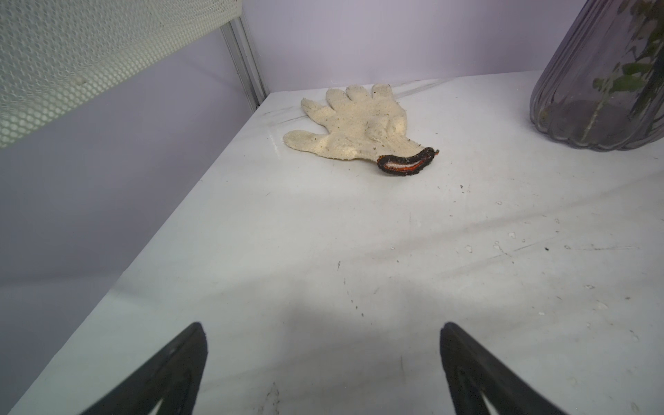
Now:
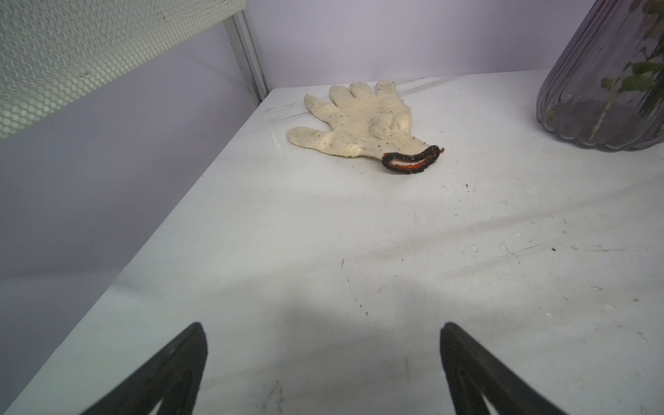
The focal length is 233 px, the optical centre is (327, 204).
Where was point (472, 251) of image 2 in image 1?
[467, 251]
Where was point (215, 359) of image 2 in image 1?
[212, 362]
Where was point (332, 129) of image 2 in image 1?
[329, 132]
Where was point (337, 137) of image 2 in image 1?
[333, 140]
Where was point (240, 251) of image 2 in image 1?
[238, 254]
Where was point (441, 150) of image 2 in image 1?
[436, 152]
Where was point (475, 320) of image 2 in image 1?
[469, 320]
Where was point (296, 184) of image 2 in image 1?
[293, 187]
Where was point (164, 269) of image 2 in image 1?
[162, 274]
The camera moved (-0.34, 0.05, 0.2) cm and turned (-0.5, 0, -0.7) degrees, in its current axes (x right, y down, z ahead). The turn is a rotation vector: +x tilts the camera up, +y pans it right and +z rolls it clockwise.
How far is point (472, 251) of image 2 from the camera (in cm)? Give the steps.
Same point in image 1: (467, 251)
Lens distortion: small
Corrected for the turn = (467, 251) rotated by (0.5, 0, 0.7) degrees = (466, 251)
Parallax in x = 466 - 472 = -6 px, too small to triangulate
Depth: about 16.6 cm
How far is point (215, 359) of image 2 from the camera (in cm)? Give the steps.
Same point in image 1: (212, 362)
Lens distortion: small, but non-square pixels can throw off triangulation
Depth: about 15.1 cm
